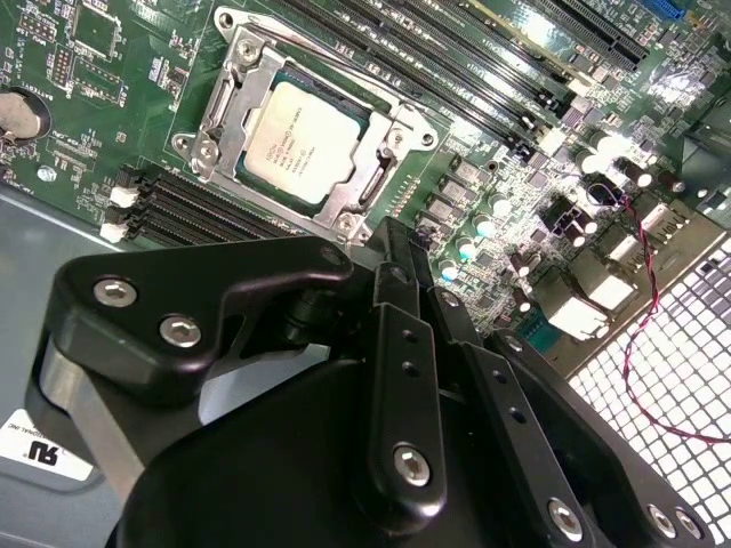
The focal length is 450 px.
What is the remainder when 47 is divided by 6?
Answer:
The remainder is 5.
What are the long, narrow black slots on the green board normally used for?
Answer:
They are normally used to hold a computer's memory modules.
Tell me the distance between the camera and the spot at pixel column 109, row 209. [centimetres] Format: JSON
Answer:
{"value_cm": 20.1}
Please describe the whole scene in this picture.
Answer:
A black mechanical hand with jointed fingers and silver screws reaches over a green computer circuit board. The board has a silver-topped processor in a metal frame, long black slots and many small components. A twisted red and dark wire runs along the right side, near a metal mesh.
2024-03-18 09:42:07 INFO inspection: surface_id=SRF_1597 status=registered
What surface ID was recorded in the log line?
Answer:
SRF_1597
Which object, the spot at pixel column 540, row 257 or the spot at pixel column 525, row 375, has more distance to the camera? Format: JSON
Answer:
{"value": "spot at pixel column 540, row 257"}
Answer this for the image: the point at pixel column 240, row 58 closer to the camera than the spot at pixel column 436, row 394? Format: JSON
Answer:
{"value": false}
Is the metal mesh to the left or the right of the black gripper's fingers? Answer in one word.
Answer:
Right
